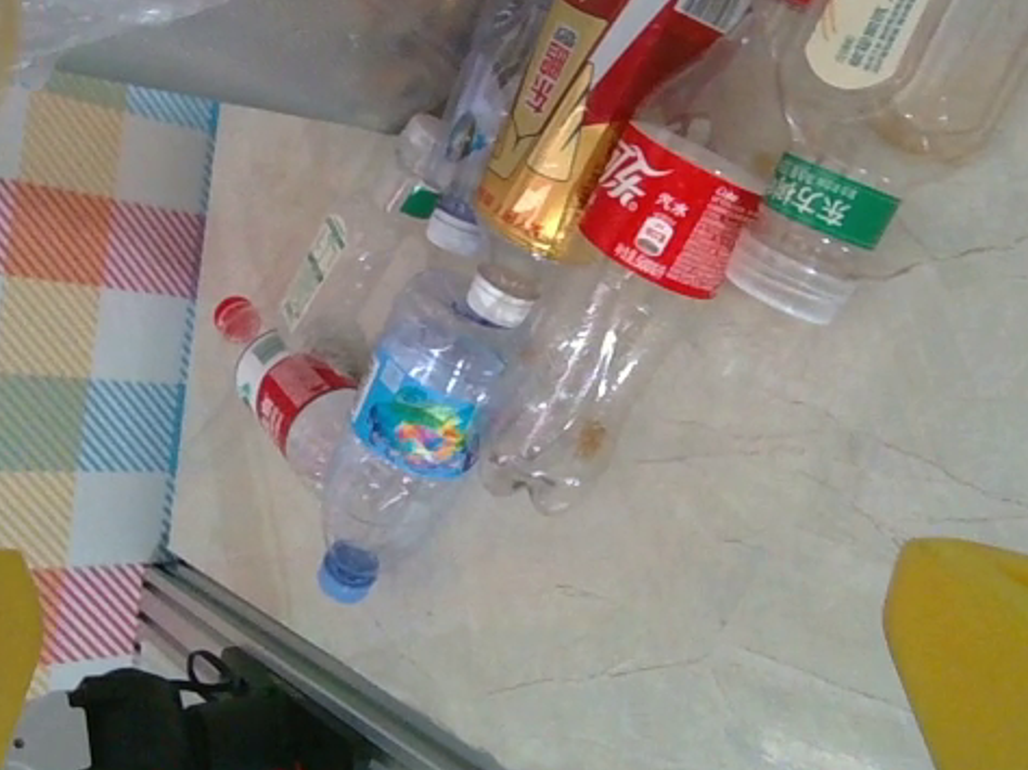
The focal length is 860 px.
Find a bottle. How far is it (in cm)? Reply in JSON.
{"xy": [924, 27], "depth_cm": 23.9}
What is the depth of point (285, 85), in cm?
44.0
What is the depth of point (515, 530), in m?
0.426
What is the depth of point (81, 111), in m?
0.816
